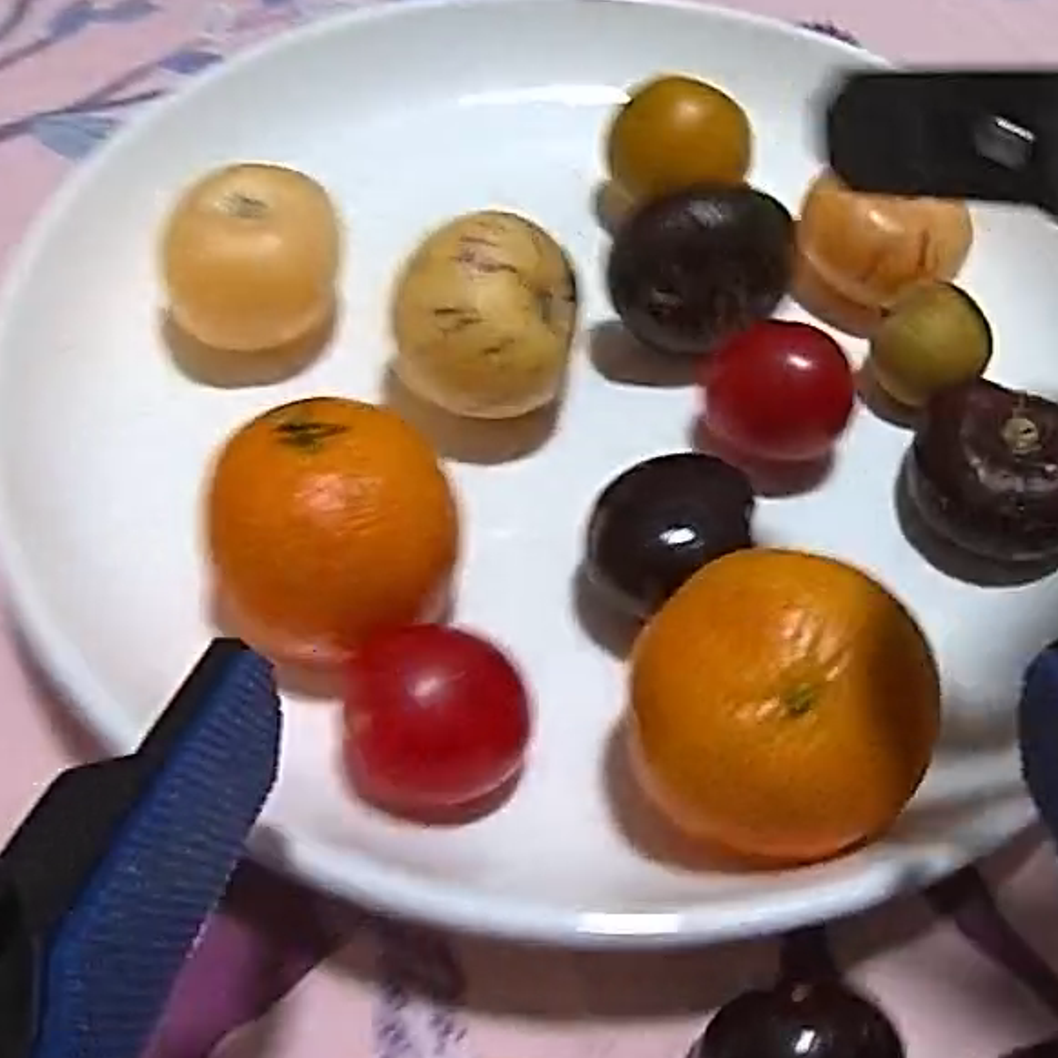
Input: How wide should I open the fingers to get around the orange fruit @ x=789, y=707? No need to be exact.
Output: about 0.04 m
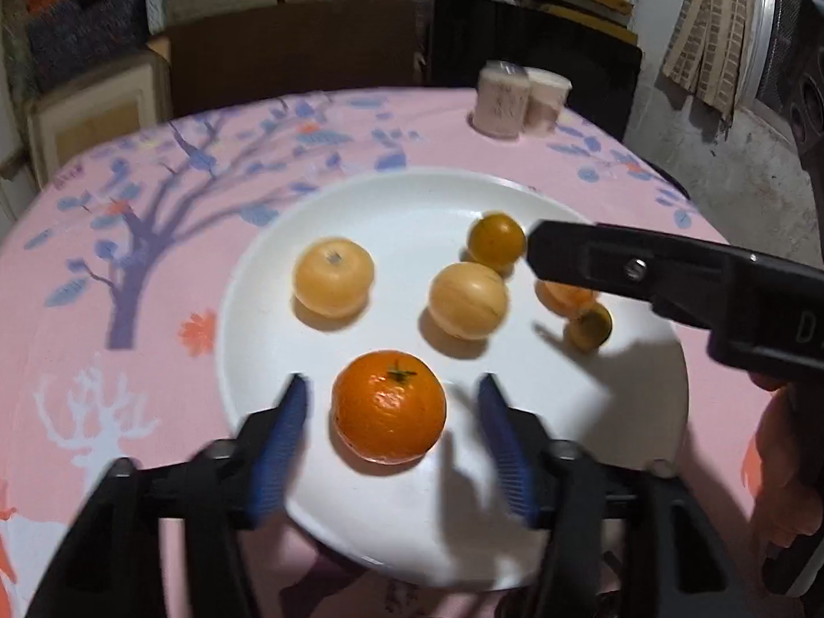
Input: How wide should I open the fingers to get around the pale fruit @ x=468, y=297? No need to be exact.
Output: about 0.04 m
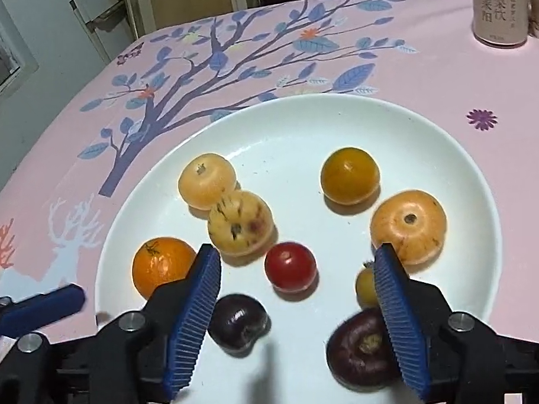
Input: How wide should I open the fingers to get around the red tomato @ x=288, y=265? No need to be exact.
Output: about 0.03 m
